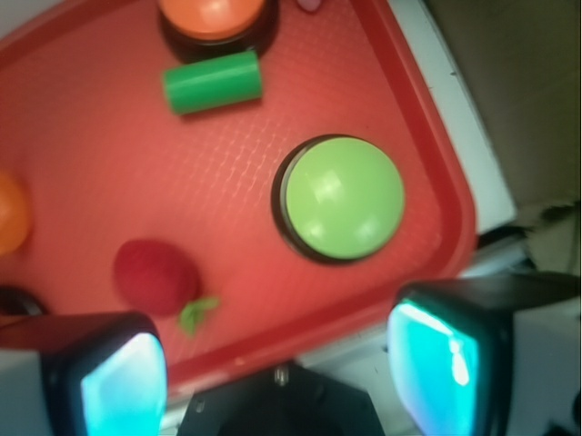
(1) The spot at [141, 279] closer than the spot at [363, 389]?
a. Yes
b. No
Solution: a.
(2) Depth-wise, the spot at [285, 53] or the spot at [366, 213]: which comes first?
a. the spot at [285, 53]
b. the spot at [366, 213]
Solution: b.
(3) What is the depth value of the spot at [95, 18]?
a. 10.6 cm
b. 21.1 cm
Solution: b.
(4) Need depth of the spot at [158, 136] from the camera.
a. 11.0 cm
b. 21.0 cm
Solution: b.
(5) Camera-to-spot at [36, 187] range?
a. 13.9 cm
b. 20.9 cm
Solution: b.
